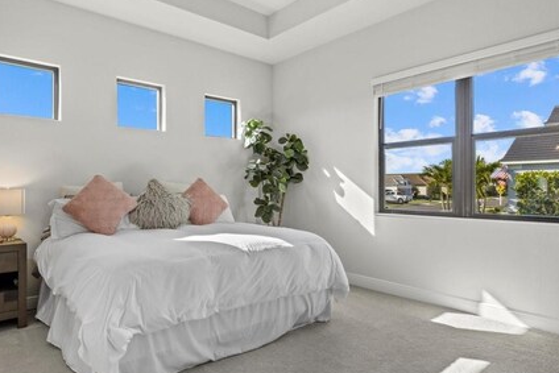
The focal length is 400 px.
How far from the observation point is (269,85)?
570cm

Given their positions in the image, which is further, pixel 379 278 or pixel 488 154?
pixel 379 278

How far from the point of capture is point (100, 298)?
6.90 feet

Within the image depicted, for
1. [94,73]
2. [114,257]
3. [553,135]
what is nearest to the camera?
[114,257]

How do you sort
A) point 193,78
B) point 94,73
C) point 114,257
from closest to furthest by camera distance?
point 114,257, point 94,73, point 193,78

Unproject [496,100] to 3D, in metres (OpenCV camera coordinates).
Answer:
(1.89, -0.75, 3.60)

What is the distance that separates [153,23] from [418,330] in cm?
394

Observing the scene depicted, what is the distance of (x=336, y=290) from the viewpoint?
331 cm

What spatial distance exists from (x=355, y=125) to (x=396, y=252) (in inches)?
58.0

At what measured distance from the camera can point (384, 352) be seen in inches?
108

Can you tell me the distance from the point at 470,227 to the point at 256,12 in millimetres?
3259

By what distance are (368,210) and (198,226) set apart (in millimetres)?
1887

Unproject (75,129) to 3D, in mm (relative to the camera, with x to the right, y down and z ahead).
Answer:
(-2004, -557, 3869)

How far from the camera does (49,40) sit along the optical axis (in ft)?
12.2

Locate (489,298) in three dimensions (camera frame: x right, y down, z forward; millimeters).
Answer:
(1807, 967, 3543)

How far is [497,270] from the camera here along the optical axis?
350 cm

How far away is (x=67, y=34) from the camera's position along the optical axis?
12.6 ft

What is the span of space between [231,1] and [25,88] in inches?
90.0

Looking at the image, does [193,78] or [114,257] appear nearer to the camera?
[114,257]

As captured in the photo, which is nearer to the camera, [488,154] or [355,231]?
[488,154]

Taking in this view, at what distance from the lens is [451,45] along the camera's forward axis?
3799mm

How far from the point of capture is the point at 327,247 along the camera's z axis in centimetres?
326

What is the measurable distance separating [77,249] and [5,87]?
1975 millimetres
